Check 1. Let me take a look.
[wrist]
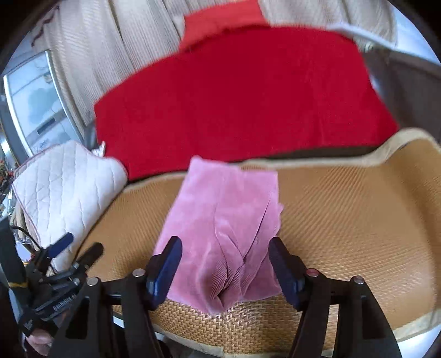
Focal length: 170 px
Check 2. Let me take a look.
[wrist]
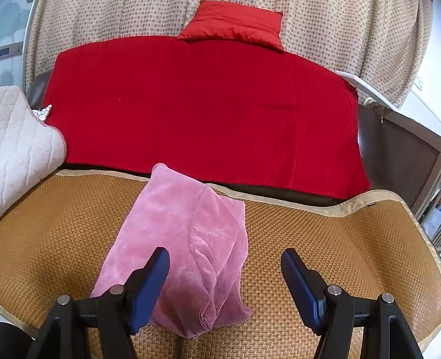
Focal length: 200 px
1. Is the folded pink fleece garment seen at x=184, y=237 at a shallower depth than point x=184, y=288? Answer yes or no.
No.
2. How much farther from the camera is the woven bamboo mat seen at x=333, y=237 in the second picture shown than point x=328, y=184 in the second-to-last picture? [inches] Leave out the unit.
4.2
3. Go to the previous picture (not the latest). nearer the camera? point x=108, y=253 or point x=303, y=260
point x=303, y=260
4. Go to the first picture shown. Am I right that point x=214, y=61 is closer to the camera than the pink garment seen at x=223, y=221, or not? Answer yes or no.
No.
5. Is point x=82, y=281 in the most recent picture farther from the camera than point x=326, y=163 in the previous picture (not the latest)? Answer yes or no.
No.
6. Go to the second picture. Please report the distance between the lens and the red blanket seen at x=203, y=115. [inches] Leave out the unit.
24.8
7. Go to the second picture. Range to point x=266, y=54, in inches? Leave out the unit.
25.3
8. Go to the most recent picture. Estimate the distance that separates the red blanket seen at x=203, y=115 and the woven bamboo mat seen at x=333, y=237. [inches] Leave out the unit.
21.5
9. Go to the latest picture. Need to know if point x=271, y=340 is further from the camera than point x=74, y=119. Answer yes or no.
No.
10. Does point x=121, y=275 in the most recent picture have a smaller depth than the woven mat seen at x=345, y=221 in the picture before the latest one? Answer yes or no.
Yes.
